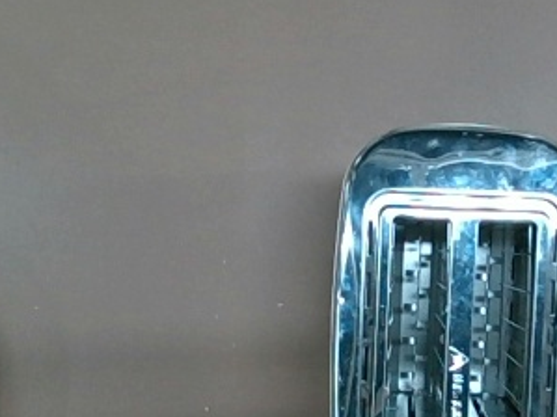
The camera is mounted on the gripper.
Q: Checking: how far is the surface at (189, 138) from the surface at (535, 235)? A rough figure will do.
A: They're about 13in apart.
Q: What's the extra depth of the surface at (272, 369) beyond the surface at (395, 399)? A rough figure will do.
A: The gap is 6in.
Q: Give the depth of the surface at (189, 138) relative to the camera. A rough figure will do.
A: Roughly 25in from the viewpoint.
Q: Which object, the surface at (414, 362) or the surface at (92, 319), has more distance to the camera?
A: The surface at (92, 319) is further away.
